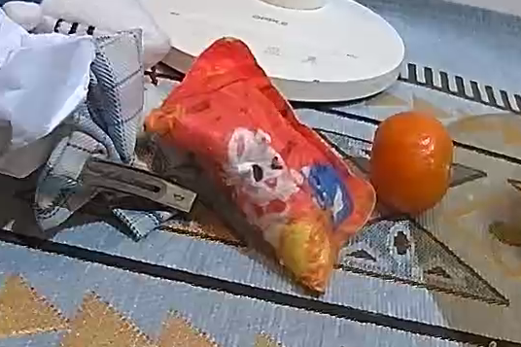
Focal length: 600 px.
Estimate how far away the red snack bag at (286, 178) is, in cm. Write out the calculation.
Real size ~ 7.7 cm
Edges: (186, 76), (347, 239)
Apparent size = sqrt((347 - 186)**2 + (239 - 76)**2) = 229 px
Depth = focal length * real size / apparent size = 600 * 7.7 / 229 = 20.2 cm
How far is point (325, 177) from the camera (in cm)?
20.1
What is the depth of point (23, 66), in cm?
13.3
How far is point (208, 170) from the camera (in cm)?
19.1
